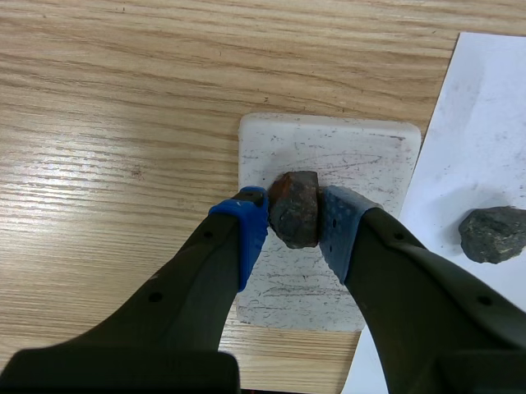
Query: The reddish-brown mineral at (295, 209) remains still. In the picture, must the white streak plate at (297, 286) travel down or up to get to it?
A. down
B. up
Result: B
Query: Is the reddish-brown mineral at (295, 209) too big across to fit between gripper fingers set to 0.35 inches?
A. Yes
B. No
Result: A
